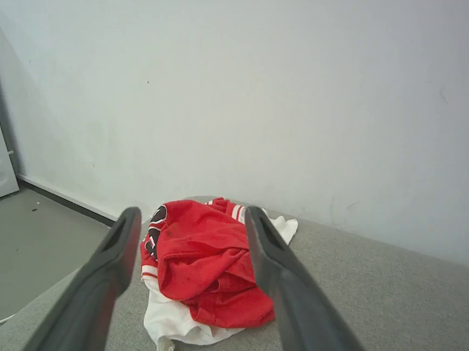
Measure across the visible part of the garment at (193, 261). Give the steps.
Actual size ≈ 19.4 cm
Edge pixels: (177, 200), (215, 343)
Size in pixels = √((215 - 177)² + (343 - 200)²) = 148 px
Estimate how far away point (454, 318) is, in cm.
28.1
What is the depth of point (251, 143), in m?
0.653
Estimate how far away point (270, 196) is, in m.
0.678
